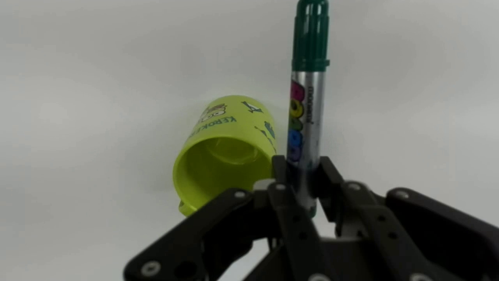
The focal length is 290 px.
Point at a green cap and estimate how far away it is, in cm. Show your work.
Position in the image: (310, 61)
Opposite edges: (294, 35), (327, 35)
Apparent span = 327 - 294 = 33 px
True span ≈ 1.6 cm
Depth = focal length × true span / apparent span = 290 × 1.6 / 33 = 14.1 cm
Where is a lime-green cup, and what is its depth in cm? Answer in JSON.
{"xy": [224, 159], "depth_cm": 32.3}
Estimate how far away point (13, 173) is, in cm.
35.7
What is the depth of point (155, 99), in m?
0.301
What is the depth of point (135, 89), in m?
0.297
